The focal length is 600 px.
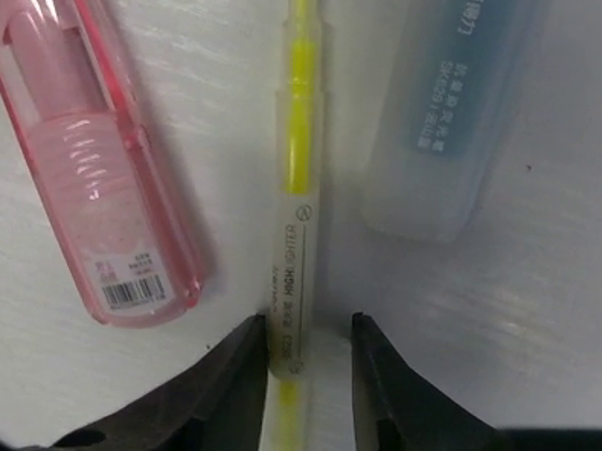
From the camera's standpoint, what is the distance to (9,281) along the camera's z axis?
0.15 m

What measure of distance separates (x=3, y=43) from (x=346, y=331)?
3.79 inches

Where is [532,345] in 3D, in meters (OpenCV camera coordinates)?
(0.059, 0.031, 0.149)

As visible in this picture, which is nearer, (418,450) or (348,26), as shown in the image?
(418,450)

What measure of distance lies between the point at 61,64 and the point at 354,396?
3.74 inches

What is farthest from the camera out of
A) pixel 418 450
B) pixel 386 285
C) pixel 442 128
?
pixel 386 285

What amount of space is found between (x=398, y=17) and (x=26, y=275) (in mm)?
103

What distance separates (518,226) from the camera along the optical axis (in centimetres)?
13.7

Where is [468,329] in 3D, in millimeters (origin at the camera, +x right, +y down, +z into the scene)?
(42, 26, 148)

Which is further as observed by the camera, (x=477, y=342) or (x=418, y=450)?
(x=477, y=342)

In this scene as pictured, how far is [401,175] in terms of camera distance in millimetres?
126

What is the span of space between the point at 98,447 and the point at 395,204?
0.08m

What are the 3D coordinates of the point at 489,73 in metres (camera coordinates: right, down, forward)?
(0.037, -0.029, 0.116)

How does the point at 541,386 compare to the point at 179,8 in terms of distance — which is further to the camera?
the point at 541,386

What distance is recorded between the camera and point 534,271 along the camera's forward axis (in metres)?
0.14

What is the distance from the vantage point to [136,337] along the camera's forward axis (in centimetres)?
15.1

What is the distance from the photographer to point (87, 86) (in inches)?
4.65

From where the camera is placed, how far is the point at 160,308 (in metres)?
0.13

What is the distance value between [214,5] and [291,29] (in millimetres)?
16

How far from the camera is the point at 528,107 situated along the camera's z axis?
127 mm

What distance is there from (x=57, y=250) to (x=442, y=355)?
9.8cm

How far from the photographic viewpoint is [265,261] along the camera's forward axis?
0.14 metres

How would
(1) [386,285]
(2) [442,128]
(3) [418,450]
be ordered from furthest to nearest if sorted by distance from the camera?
(1) [386,285] > (2) [442,128] > (3) [418,450]
